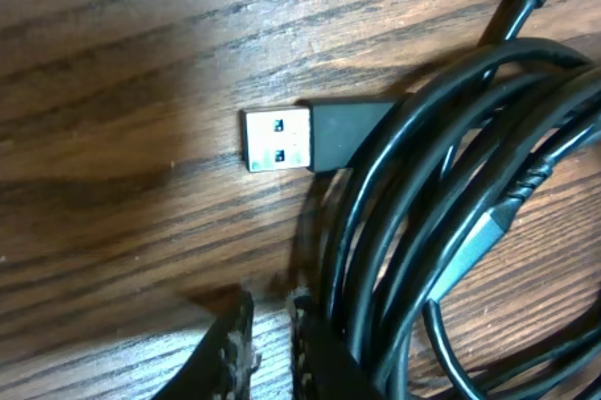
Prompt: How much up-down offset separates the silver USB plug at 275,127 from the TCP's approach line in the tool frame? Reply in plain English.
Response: Estimate: 4.1 centimetres up.

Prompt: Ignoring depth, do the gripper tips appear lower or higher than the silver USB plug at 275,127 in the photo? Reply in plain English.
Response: The gripper tips are lower in the photo.

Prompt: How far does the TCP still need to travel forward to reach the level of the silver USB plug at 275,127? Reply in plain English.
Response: About 1.0 centimetres.

